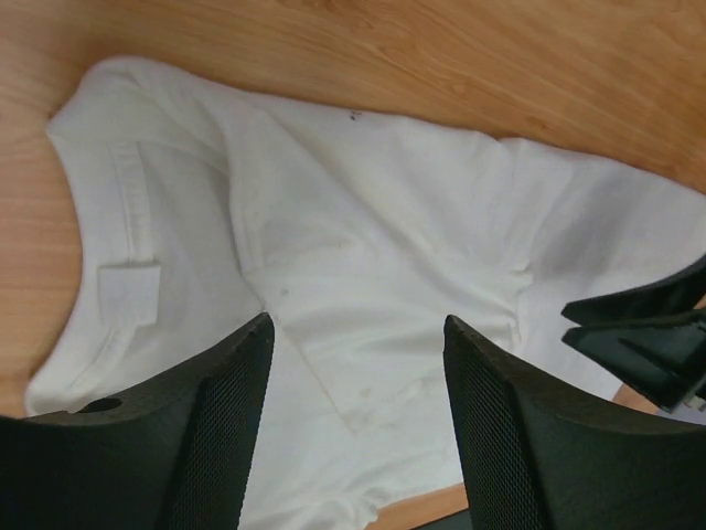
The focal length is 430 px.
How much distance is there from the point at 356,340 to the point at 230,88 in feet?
0.59

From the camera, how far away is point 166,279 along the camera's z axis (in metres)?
0.22

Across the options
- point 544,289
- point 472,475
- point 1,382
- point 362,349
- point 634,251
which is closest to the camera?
point 472,475

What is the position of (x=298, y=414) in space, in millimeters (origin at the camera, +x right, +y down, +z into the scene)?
(-44, 105, 308)

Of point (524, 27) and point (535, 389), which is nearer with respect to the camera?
point (535, 389)

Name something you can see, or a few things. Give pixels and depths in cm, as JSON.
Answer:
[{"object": "shirt", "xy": [364, 232], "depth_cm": 26.5}]

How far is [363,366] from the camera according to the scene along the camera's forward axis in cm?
31.9

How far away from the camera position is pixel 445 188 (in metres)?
0.28

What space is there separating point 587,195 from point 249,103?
11.58 inches

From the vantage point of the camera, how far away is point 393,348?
1.072ft

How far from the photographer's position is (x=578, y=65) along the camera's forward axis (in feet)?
0.97

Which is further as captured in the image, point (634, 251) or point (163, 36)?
point (634, 251)

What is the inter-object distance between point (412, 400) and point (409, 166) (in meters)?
0.21

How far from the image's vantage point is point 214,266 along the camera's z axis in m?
0.23

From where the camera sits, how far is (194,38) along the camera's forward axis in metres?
0.18

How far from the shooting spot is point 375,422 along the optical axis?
1.175ft

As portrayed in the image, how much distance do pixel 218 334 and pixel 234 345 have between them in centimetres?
14.2

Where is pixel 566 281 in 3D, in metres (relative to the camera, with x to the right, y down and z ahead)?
(0.197, 0.012, 0.410)
